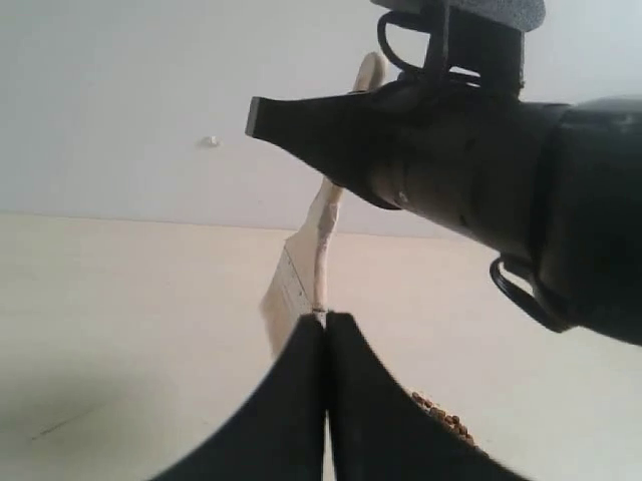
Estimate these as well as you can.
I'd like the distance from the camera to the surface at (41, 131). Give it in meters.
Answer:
0.607m or so.
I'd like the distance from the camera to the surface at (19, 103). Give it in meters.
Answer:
0.588m or so.
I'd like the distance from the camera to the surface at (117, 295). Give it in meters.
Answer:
0.527m or so.
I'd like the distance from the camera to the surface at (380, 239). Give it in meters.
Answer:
0.841m or so.
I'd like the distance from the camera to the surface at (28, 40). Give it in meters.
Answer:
0.568m or so.
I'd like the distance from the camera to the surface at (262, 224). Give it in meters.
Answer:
0.768m or so.
